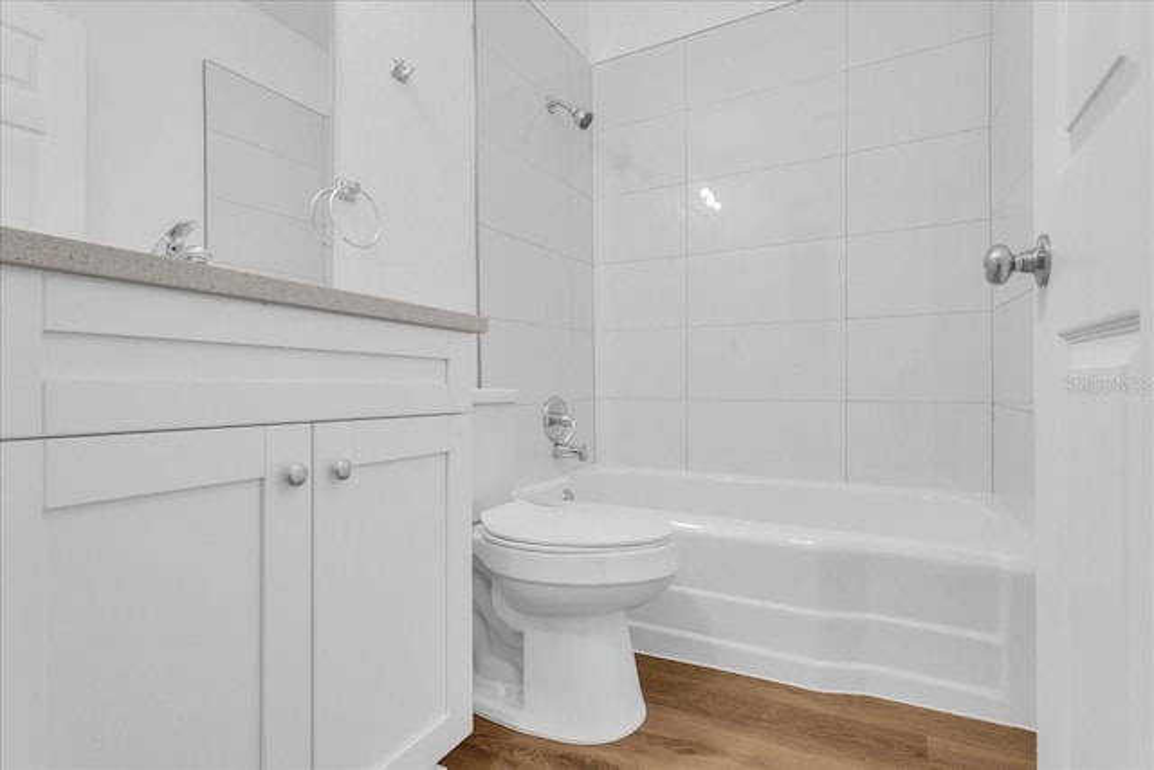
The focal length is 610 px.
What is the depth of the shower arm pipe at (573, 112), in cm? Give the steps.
Edges: (545, 104), (592, 123)
Actual size ≈ 20.7 cm
Size in pixels = sqrt((592 - 545)^2 + (123 - 104)^2) = 51 px
Depth = focal length * actual size / size in pixels = 610 * 20.7 / 51 = 247.6 cm
